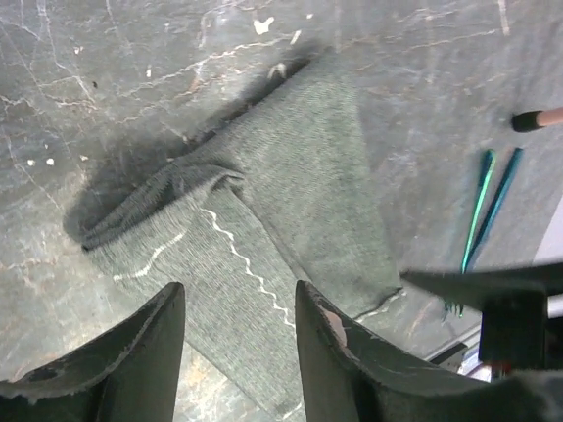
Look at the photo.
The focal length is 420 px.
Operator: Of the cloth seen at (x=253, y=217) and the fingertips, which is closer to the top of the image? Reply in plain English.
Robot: The cloth seen at (x=253, y=217) is nearer the top of the image than the fingertips.
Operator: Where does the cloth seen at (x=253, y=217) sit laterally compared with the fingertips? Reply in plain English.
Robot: My estimate is 0.8 cm right.
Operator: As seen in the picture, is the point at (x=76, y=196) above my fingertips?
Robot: Yes.
